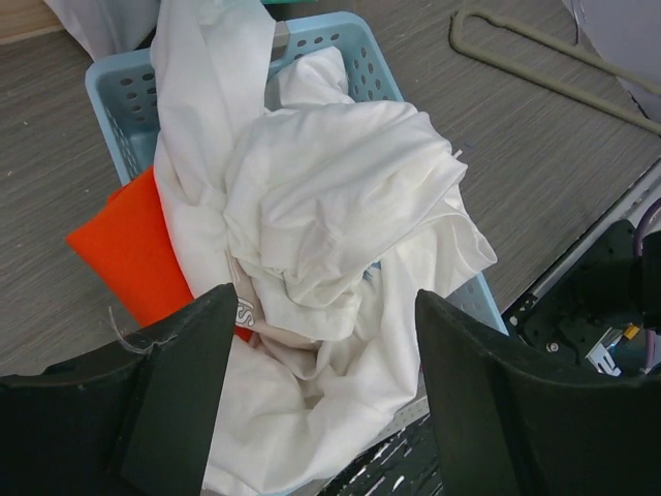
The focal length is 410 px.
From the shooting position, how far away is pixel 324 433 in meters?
0.216

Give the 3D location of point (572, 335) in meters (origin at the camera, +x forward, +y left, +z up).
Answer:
(0.400, -0.241, -0.085)

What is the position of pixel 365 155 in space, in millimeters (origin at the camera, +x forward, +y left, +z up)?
(221, -19, 51)

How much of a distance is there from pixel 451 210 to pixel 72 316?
28.1 cm

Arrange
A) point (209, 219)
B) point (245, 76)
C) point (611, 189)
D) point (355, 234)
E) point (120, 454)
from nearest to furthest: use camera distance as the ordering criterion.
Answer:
point (120, 454)
point (355, 234)
point (209, 219)
point (245, 76)
point (611, 189)

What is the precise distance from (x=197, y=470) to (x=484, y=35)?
512 millimetres

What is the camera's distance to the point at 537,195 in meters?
0.438

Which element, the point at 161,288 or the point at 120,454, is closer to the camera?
the point at 120,454

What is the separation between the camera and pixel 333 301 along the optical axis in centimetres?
24.7

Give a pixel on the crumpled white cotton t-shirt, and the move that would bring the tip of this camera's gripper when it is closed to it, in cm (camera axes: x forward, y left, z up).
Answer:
(342, 197), offset (5.2, -0.8, 4.3)

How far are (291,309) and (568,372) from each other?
0.596 feet

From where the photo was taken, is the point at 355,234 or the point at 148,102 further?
the point at 148,102

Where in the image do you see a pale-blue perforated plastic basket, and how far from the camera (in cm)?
[113, 92], 27.2 cm

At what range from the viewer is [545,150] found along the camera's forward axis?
45.3 centimetres

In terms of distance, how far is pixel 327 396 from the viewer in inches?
9.26

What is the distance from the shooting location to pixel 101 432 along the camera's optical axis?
0.063 metres

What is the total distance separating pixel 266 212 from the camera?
8.68 inches

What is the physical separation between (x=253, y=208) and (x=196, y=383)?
135mm

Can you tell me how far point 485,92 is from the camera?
445 millimetres
